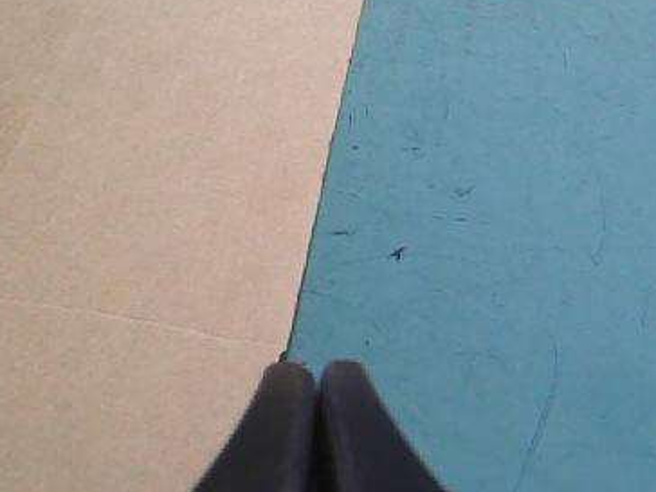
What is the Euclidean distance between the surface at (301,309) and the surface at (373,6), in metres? around 0.131 metres
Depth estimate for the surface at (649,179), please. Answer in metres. around 0.302 metres
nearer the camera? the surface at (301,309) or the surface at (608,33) the surface at (301,309)
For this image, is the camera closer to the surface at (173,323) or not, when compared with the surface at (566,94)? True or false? true
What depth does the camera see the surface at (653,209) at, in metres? around 0.296 metres
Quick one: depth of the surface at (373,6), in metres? around 0.335 metres
